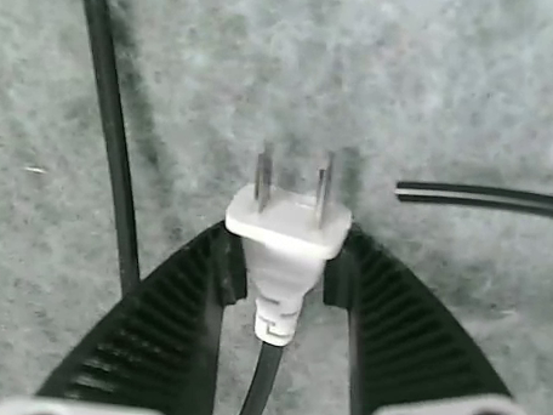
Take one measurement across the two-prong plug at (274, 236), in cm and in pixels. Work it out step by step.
Actual size ≈ 2.3 cm
Edge pixels: (227, 210), (325, 264)
Apparent size = √((325 - 227)² + (264 - 210)²) = 112 px
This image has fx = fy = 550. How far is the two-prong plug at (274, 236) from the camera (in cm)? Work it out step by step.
Depth = focal length · actual size / apparent size = 550 · 2.3 / 112 = 11.3 cm
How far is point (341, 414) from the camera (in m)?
0.142
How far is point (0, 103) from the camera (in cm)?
12.0
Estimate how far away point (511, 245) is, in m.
0.107
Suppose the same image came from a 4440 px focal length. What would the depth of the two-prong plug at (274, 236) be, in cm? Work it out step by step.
Depth = focal length · actual size / apparent size = 4440 · 2.3 / 112 = 91.2 cm
